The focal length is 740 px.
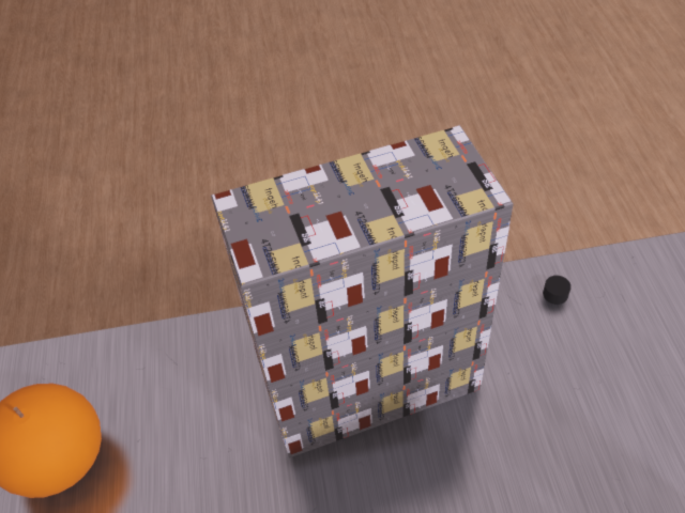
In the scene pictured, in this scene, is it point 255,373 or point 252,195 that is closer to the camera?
point 252,195

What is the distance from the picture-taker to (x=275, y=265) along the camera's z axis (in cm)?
37.2

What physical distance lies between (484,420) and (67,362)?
32.3 centimetres

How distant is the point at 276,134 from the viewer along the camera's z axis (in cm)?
208.8

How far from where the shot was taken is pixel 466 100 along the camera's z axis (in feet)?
6.995

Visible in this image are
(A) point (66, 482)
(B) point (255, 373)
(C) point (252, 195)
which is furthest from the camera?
(B) point (255, 373)

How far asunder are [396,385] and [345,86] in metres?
1.807

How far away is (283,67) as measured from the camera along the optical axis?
7.465 feet

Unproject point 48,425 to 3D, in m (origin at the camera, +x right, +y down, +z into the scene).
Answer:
(-0.187, 0.108, 0.480)

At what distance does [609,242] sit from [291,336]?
152.5 cm

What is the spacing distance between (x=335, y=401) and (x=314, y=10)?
2.178 metres

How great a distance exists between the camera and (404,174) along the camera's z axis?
1.334 feet

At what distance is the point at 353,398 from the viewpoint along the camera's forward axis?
49.1cm

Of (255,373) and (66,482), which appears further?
(255,373)

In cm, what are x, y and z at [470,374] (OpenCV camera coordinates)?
(9.1, 8.4, 52.4)

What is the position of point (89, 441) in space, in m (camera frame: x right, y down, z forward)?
(-0.167, 0.123, 0.496)

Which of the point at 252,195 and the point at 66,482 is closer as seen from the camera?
the point at 252,195

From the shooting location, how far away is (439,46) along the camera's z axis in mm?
2301

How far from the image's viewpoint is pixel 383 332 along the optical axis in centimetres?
44.2

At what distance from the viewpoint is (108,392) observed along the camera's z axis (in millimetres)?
567

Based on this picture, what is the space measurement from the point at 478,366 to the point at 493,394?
0.041 metres

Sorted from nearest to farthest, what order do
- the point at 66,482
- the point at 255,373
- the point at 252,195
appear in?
the point at 252,195, the point at 66,482, the point at 255,373

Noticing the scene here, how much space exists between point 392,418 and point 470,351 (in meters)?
0.082
